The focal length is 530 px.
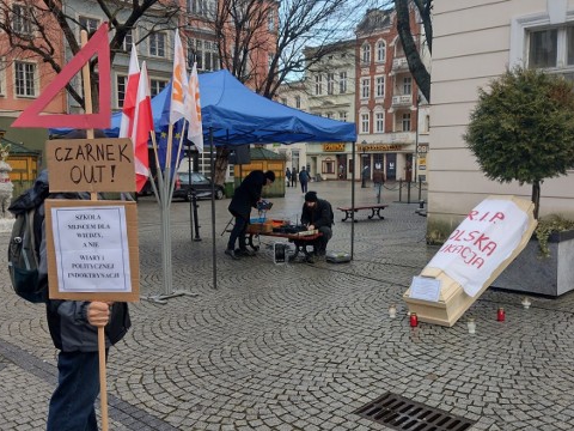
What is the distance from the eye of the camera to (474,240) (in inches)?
232

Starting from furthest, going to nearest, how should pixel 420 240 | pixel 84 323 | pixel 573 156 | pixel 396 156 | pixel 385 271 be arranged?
1. pixel 396 156
2. pixel 420 240
3. pixel 385 271
4. pixel 573 156
5. pixel 84 323

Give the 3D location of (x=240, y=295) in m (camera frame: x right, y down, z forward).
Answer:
(-0.61, 1.05, 7.03)

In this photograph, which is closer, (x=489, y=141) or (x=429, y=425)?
(x=429, y=425)

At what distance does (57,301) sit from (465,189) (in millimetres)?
8776

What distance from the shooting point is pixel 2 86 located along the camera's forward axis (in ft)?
93.7

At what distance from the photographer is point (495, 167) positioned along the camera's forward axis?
6727mm

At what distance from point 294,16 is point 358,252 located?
55.9 ft

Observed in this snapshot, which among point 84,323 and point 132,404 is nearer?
point 84,323

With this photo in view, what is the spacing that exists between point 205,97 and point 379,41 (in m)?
49.8

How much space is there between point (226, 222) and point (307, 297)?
983 centimetres

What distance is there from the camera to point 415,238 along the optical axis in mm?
12154

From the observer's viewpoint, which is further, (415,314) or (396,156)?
(396,156)

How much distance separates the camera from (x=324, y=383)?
413cm

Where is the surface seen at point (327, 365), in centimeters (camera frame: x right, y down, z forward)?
(34, 126, 449)

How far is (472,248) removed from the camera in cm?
579

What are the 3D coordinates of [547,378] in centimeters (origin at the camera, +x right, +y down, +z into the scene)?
(203, 127, 414)

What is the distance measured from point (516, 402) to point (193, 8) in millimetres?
26109

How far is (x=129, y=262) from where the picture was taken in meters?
2.62

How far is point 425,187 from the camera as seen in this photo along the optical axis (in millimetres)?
37945

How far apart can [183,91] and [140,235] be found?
712 centimetres

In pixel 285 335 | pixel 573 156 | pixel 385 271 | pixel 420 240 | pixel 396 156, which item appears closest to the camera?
pixel 285 335

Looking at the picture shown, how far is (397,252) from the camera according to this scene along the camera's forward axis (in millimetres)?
10247
